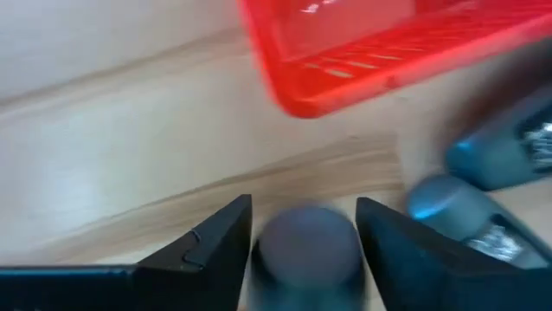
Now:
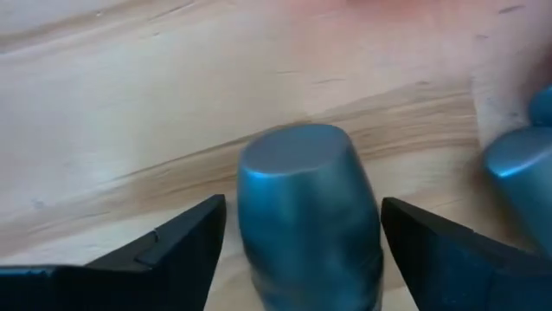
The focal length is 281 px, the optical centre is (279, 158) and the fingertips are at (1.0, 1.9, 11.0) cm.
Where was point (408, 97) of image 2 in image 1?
[341, 150]
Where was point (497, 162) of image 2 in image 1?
[418, 204]
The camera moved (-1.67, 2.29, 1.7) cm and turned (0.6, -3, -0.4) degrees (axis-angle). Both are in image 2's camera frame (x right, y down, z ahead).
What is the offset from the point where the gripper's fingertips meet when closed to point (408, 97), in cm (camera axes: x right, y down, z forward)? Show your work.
Match in image 1: (341, 150)
Lens distortion: small
Without the rotation = (341, 150) rotated by (-0.6, 3, 0.4) degrees = (357, 153)
Disparity in y = 153 - 97 = 56 px
Pixels from centre = 153 - 158 = -5 px
Depth = (focal length × move down - pixels from centre × move ahead) / disparity = (281 × 2.29 - (-5) × 1.7) / 56 = (643.49 - (-8.5)) / 56 = 651.99 / 56 = 11.6 cm
Right of the camera = (x - centre x) × depth / focal length = (408 - 279) × 11.6 / 281 = 5.3 cm
Down from the camera = (y - centre y) × depth / focal length = (97 - 158) × 11.6 / 281 = -2.5 cm
From the fingertips = (right, down, depth) - fingertips = (5.3, -2.5, 11.6) - (1.0, 1.9, 11.0) = (4.3, -4.4, 0.6) cm
Would the fingertips close on that exact spot? no
